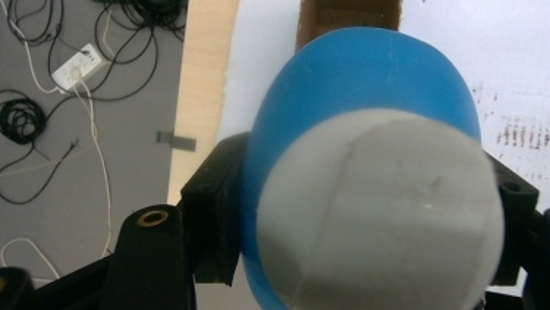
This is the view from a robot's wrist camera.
the power strip width: 0.10 meters
viewer distance to the power strip: 1.22 meters
